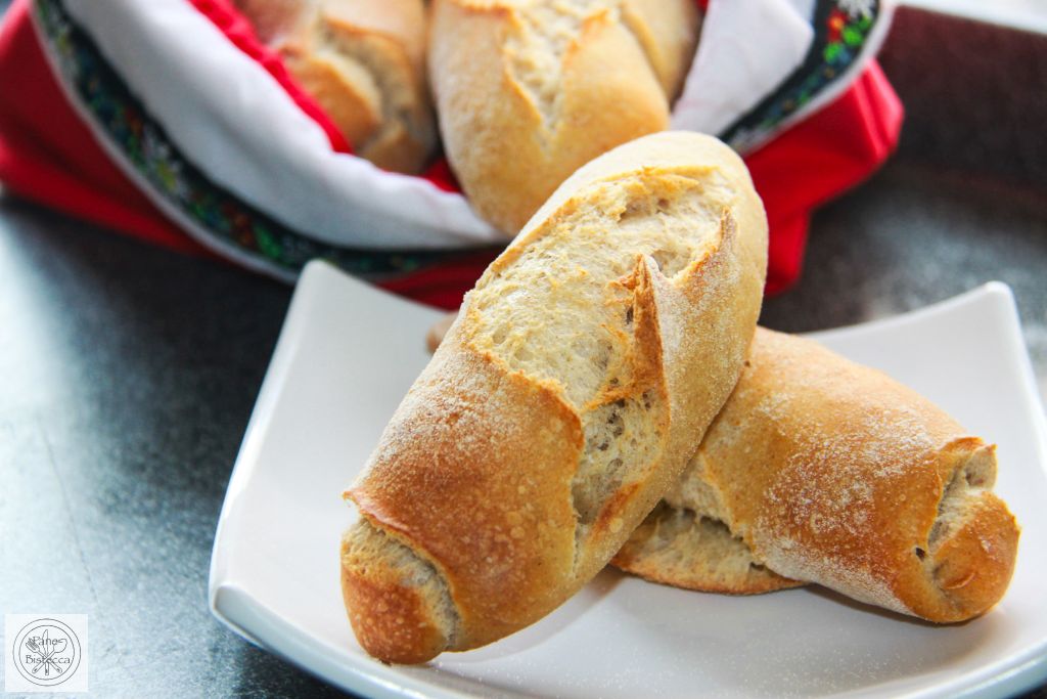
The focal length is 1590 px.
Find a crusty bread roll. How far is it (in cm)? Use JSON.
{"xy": [559, 401], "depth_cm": 35.4}
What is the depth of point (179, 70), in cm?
47.5
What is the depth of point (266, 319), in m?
0.506
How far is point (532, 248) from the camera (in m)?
0.380
